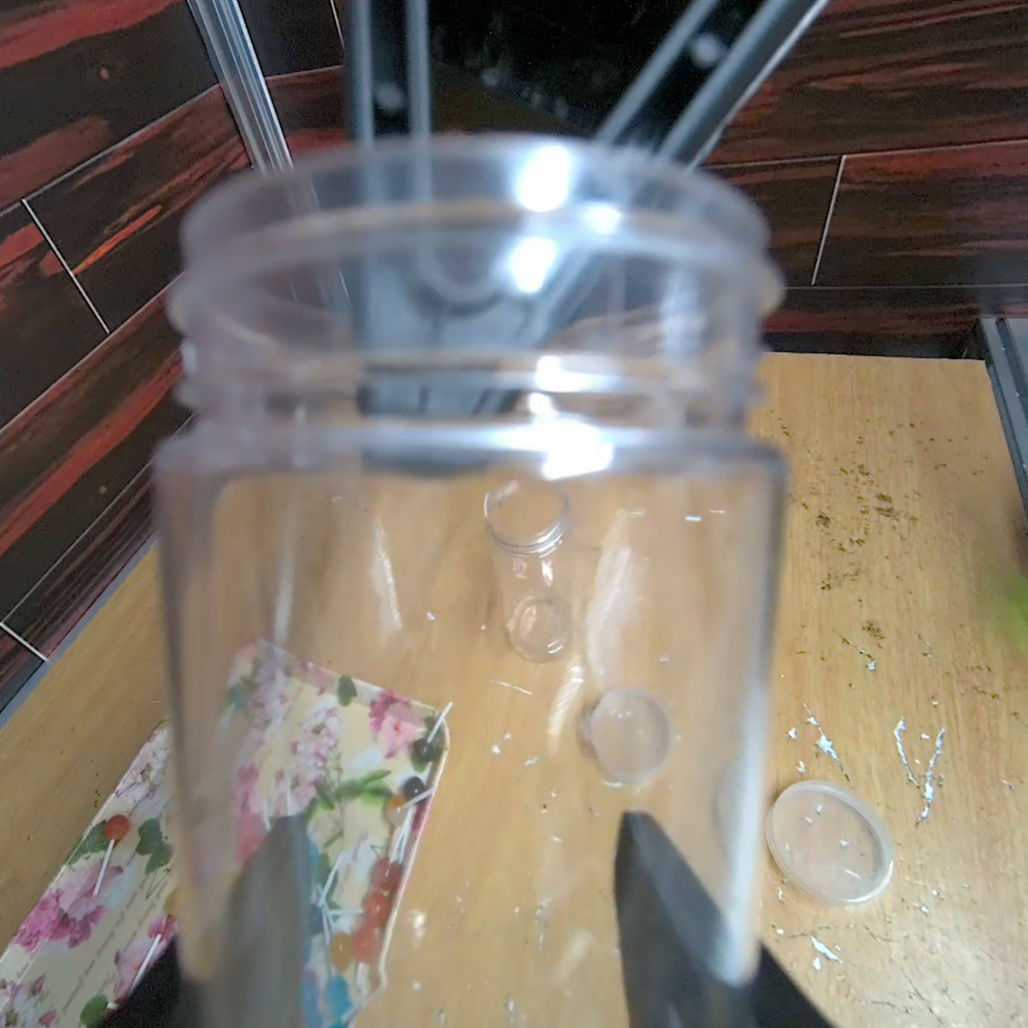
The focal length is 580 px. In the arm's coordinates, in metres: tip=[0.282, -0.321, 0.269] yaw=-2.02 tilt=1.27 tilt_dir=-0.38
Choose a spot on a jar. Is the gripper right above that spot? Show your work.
Jar: at (463, 535)
Spot straight below the gripper: (454, 846)
Gap right in the image ≈ 0.011 m
Gap up in the image ≈ 0.023 m
Image right, in the arm's axes = (cos(yaw), sin(yaw)) = (cos(-2.02), sin(-2.02)) = (-0.434, -0.901)
Image up, in the arm's axes = (-sin(yaw), cos(yaw)) = (0.901, -0.434)
Move = gap right × image right + gap up × image up = 0.011 × (-0.434, -0.901) + 0.023 × (0.901, -0.434) = (0.016, -0.020) m
Target = tip + move = (0.282, -0.321) + (0.016, -0.020) = (0.298, -0.341) m
Distance to move = √(0.016² + (-0.020)²) = 0.026 m
Lined up (within 0.02 m)? 0.026 ≥ 0.02, so no
